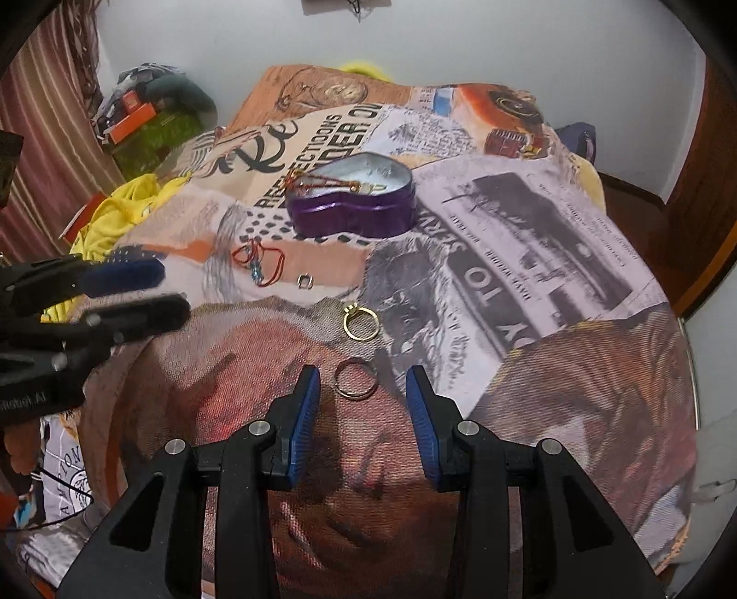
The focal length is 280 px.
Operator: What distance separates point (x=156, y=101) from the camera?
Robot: Maybe 94 centimetres.
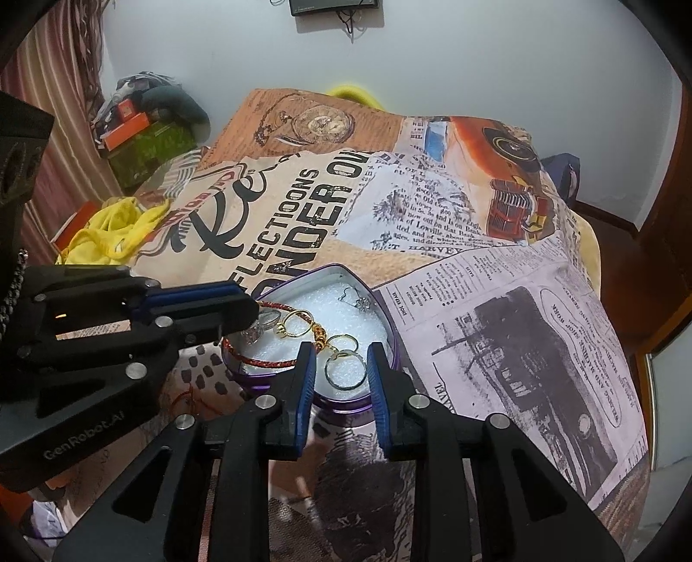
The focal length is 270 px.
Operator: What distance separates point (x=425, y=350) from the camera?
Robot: Maybe 16 centimetres.
